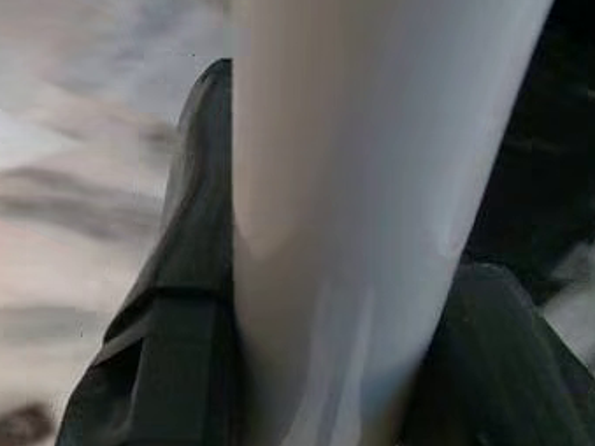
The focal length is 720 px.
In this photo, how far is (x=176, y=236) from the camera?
8.1cm

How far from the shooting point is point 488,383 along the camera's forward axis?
0.212 ft

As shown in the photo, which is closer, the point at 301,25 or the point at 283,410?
the point at 301,25

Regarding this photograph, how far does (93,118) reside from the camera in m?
1.02

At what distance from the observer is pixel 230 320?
7.5cm

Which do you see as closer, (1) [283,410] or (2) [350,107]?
(2) [350,107]

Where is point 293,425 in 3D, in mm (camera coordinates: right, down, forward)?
(0, 21, 76)

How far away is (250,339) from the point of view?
0.236ft

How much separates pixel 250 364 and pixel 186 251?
1.4 centimetres

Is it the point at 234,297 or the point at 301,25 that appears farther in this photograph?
the point at 234,297

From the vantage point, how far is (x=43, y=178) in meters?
0.94

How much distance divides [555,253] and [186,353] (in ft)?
2.63

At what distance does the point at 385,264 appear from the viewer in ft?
0.20

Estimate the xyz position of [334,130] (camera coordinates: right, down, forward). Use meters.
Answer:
(0.003, -0.007, 0.054)

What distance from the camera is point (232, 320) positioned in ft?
0.24

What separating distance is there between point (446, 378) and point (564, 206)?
0.81 metres

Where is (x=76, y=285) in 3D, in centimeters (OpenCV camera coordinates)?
(-27.0, 7.6, 86.4)

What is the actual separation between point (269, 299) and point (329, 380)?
0.01 meters

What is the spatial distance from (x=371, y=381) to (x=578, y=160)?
874mm

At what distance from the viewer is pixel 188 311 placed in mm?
73

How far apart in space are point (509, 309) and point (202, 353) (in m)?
0.03
